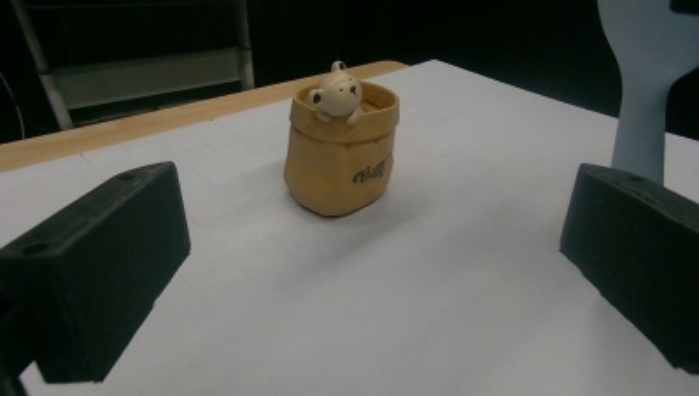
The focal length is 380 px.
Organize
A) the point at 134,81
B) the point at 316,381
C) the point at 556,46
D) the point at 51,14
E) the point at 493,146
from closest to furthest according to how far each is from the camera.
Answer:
the point at 316,381
the point at 493,146
the point at 556,46
the point at 51,14
the point at 134,81

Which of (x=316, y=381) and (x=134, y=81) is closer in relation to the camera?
(x=316, y=381)

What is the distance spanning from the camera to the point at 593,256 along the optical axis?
8.0cm

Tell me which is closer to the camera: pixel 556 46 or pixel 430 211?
pixel 430 211

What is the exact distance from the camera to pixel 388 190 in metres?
0.313

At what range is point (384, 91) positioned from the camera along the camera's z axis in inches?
11.27

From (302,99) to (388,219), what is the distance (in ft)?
0.349

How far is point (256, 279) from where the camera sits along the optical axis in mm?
226

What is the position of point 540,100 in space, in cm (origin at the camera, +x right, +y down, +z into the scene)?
(26.1, -13.3, 51.4)

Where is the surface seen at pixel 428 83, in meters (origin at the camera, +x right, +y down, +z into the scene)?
(0.113, -0.165, 0.544)

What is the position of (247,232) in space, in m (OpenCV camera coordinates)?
(-0.069, 0.023, 0.260)

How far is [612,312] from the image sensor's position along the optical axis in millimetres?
222

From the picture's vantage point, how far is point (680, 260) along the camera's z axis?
0.062m

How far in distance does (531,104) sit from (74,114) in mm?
1761

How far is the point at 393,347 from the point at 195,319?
0.105 m

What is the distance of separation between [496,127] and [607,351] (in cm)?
28.6

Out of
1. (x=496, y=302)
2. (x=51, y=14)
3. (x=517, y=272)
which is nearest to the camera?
(x=496, y=302)

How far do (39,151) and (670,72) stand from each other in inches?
18.16

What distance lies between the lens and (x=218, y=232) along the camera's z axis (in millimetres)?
258

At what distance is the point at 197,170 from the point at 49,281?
28.4 cm

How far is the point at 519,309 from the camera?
220 millimetres

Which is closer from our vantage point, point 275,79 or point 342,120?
point 342,120

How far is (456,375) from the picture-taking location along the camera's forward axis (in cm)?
18.4
